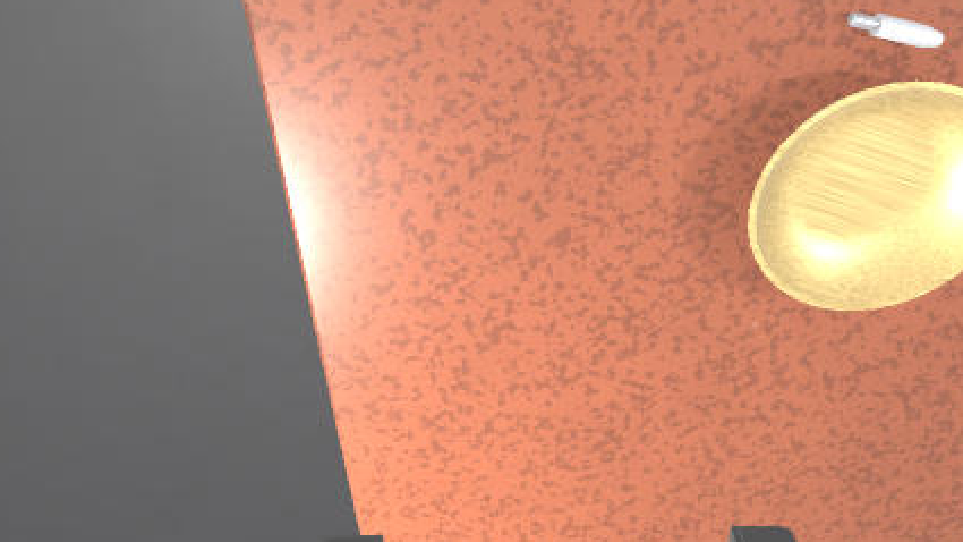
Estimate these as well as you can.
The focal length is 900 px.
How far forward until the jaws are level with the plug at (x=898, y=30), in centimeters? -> 24.7cm
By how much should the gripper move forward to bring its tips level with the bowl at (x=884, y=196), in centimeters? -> 25.2cm
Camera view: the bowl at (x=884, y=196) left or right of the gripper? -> right
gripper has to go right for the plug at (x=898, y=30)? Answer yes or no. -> yes
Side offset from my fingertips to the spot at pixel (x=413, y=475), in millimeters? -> left 42mm
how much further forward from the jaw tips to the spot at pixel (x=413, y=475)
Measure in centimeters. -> 25.3cm
